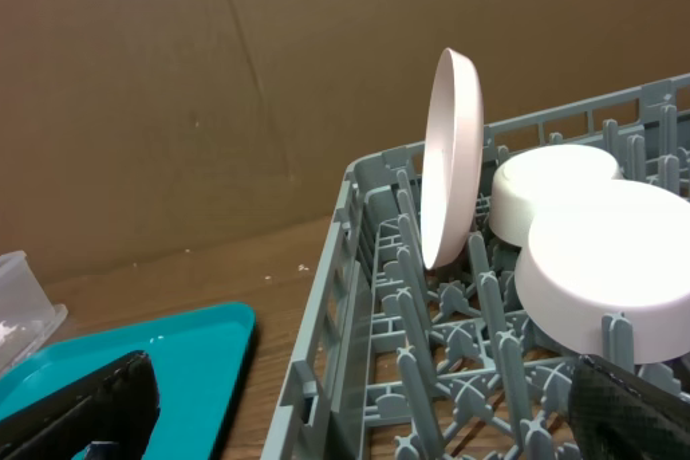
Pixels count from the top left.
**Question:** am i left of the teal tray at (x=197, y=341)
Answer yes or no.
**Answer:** no

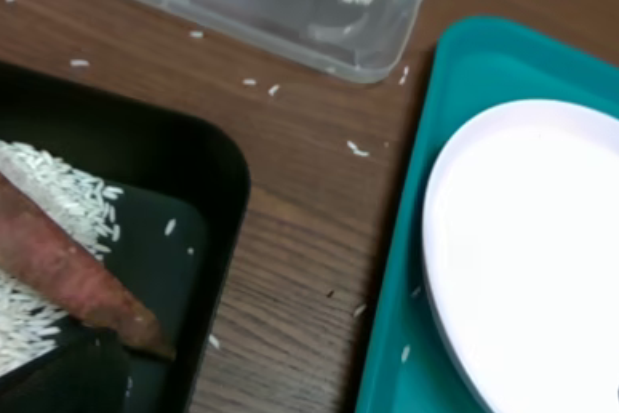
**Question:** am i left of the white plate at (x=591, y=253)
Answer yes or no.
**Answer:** yes

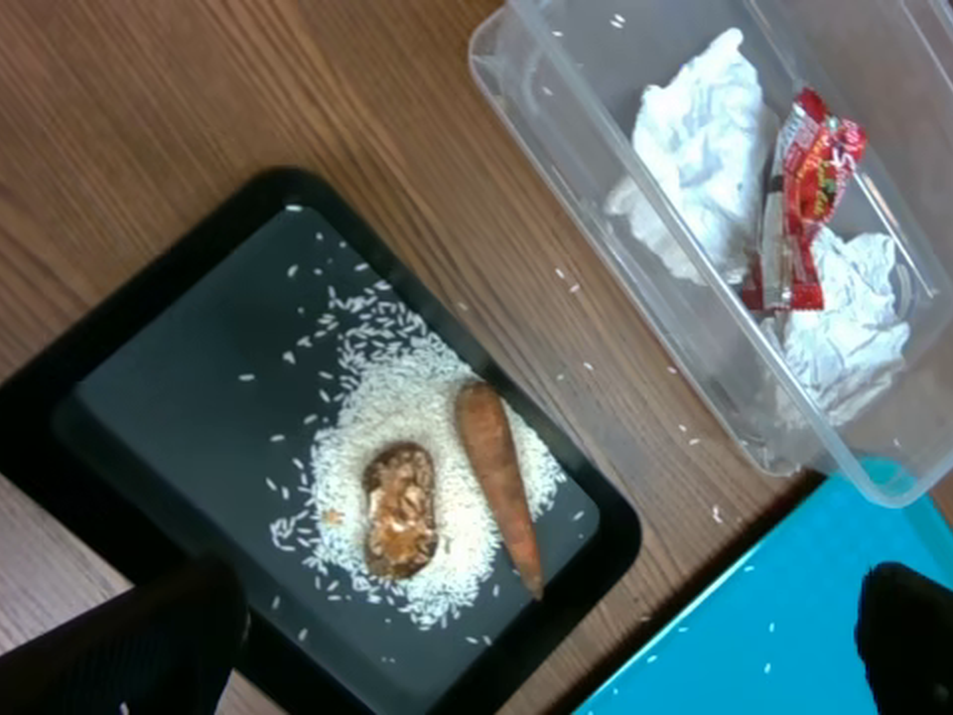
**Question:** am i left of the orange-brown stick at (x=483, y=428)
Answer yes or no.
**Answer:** no

